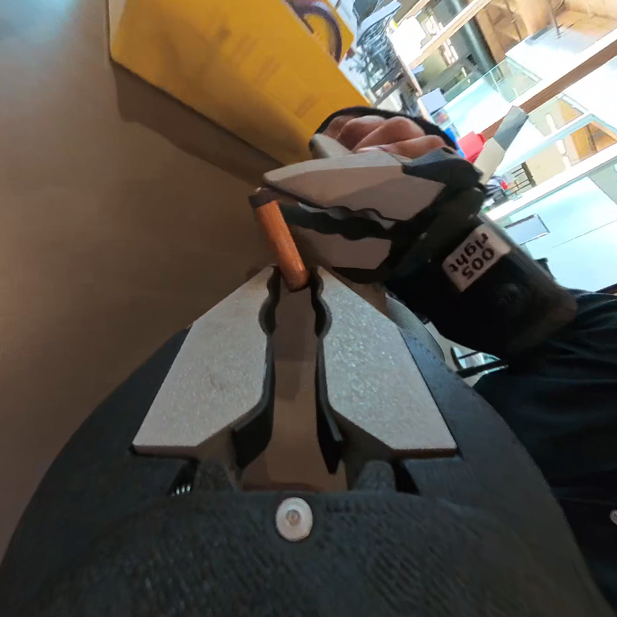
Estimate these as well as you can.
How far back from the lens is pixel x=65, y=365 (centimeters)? 12.1 cm
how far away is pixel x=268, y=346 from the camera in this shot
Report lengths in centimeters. 8.9 cm
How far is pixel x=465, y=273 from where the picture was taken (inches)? 8.6 in
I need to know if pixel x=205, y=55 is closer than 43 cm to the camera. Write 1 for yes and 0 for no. 1
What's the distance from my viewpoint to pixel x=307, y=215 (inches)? 5.8 in
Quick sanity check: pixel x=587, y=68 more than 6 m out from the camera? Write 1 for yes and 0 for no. 0
